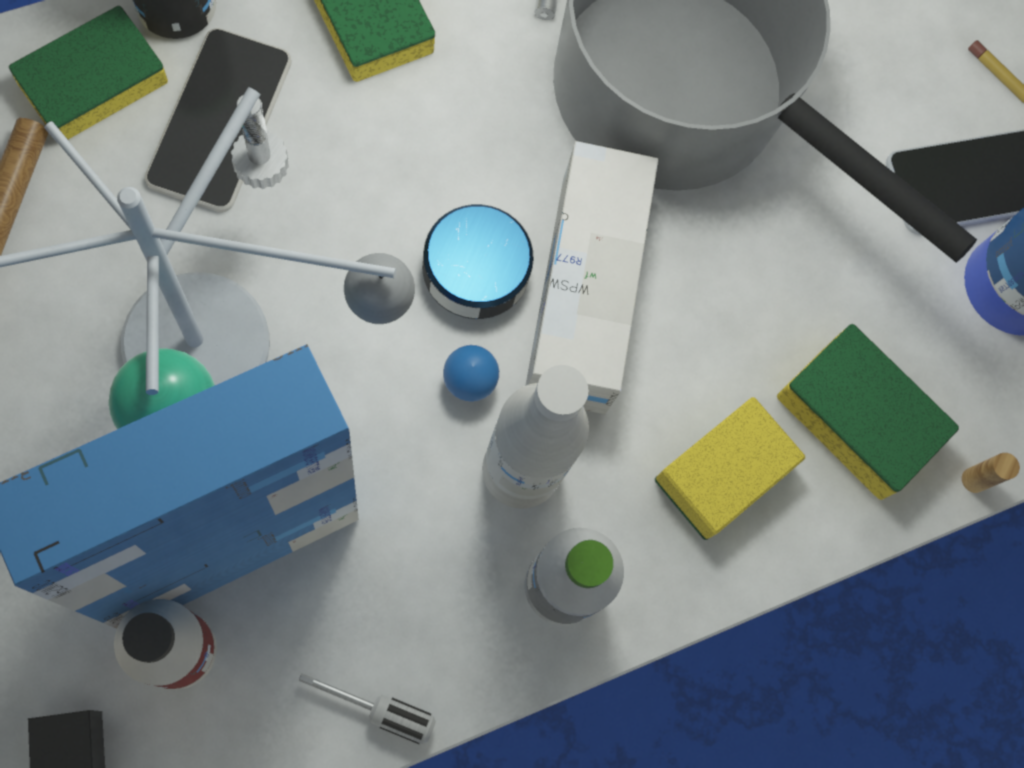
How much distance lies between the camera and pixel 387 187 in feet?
3.349

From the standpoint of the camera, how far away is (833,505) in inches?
38.85

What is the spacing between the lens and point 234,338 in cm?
96.1

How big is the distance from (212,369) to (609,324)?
297 mm

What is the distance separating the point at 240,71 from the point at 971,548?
1270mm

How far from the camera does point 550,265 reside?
97.1cm

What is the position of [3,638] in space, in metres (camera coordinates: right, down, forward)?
(-0.358, 0.179, 0.901)

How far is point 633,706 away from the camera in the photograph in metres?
1.711

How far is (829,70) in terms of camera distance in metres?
1.089

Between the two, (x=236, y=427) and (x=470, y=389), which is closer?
(x=236, y=427)

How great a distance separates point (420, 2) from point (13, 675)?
597 mm

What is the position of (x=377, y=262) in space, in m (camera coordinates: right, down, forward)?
(-0.079, -0.071, 0.752)

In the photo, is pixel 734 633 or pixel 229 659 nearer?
pixel 229 659

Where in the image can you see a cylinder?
[990,472]

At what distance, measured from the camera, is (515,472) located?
855mm

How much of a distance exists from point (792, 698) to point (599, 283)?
98.9 cm

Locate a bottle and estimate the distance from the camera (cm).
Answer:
(165, 645), 79.1 cm

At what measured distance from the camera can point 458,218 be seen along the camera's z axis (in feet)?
3.222

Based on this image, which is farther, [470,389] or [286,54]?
[286,54]
